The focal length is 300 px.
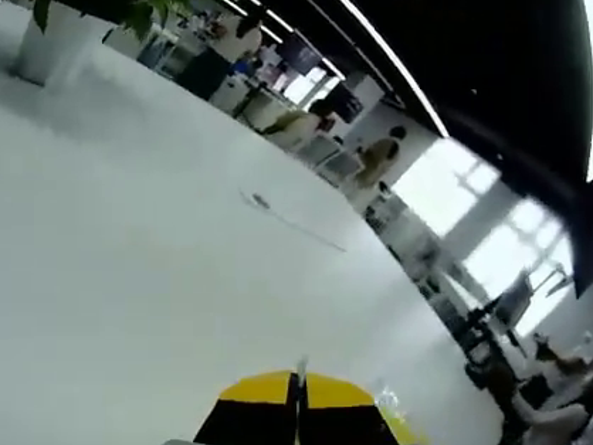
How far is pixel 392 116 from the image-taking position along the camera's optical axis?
245.53 inches

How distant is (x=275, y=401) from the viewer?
0.076m

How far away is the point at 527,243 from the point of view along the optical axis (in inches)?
147.20

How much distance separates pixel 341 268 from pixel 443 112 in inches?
206.73

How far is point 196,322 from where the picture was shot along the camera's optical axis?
0.774 ft

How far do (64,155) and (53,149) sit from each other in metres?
0.017

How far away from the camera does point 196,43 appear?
2449mm

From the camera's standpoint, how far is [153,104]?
562mm

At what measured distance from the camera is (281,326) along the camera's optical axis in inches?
12.34

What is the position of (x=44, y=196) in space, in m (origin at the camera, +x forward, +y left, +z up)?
(0.197, 0.224, 0.026)

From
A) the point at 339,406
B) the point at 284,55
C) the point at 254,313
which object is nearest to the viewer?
the point at 339,406

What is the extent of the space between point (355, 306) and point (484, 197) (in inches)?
201.46

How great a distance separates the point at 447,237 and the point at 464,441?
16.072ft

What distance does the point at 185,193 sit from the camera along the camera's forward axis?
38.6cm

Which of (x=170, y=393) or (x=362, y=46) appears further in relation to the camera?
(x=362, y=46)

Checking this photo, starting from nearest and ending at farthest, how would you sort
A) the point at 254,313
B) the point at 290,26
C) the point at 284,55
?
1. the point at 254,313
2. the point at 284,55
3. the point at 290,26

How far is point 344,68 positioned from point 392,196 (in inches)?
132.83

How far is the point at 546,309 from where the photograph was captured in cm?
307.4

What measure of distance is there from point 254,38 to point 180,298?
265.1cm

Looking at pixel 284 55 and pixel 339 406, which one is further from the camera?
pixel 284 55

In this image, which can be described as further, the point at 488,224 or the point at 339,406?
the point at 488,224

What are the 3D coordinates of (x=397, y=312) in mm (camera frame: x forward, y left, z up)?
(627, -228, -201)

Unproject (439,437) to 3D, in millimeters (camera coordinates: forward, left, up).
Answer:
(322, -211, -315)
